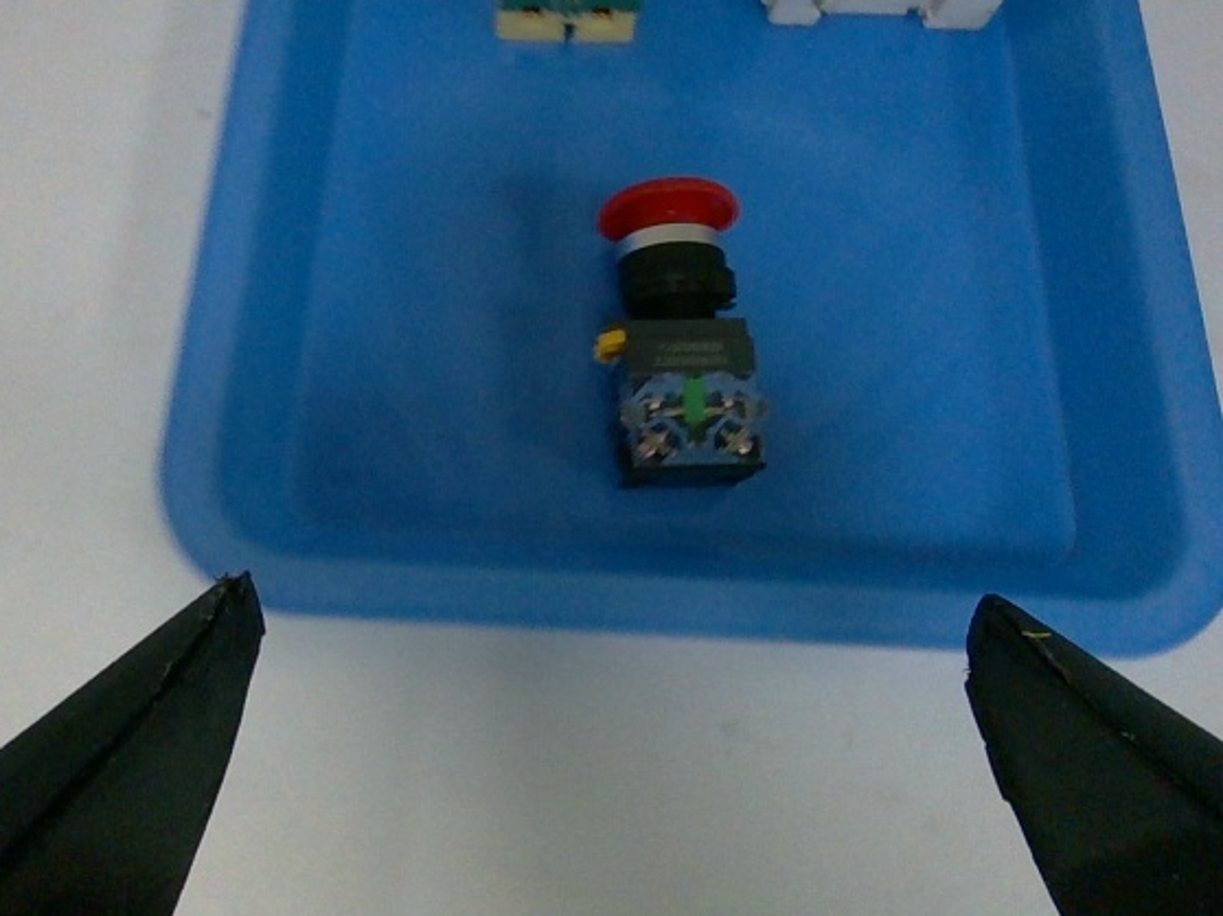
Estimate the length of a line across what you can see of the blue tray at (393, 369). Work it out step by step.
Actual size ~ 26.2 cm
Edges: (200, 260), (1189, 260)
Size in pixels = 1189 - 200 = 989 px
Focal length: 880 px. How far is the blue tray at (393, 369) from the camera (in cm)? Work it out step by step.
Distance from the camera = focal length * actual size / size in pixels = 880 * 26.2 / 989 = 23.3 cm
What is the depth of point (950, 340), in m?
0.259
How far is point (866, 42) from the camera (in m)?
0.292
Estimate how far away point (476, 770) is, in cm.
22.0
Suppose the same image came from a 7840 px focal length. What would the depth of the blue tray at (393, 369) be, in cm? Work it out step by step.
Distance from the camera = focal length * actual size / size in pixels = 7840 * 26.2 / 989 = 207.7 cm
